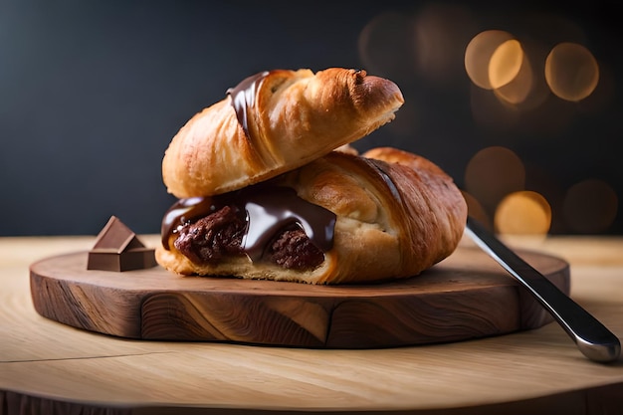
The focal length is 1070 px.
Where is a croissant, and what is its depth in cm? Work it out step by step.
Position in the image: (320, 223)
Endpoints: (156, 250), (464, 205)
Apparent size = √((464 - 156)² + (250 - 205)²) = 311 px
Real size ≈ 13.0 cm
Distance = focal length × real size / apparent size = 1070 × 13.0 / 311 = 44.7 cm
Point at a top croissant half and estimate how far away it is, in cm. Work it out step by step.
Position in the image: (276, 127)
Endpoints: (162, 169), (393, 84)
Apparent size = √((393 - 162)² + (169 - 84)²) = 246 px
Real size ≈ 10.2 cm
Distance = focal length × real size / apparent size = 1070 × 10.2 / 246 = 44.4 cm
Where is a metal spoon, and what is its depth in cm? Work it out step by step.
Position in the image: (551, 300)
Endpoints: (468, 222), (615, 359)
Apparent size = √((615 - 468)² + (359 - 222)²) = 201 px
Real size ≈ 7.3 cm
Distance = focal length × real size / apparent size = 1070 × 7.3 / 201 = 38.9 cm
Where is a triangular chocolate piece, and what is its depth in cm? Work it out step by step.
Position in the image: (119, 250)
Endpoints: (94, 245), (154, 257)
Apparent size = √((154 - 94)² + (257 - 245)²) = 61 px
Real size ≈ 2.8 cm
Distance = focal length × real size / apparent size = 1070 × 2.8 / 61 = 49.1 cm
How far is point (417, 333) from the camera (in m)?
0.401
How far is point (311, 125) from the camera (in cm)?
43.5
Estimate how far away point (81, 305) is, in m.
0.428
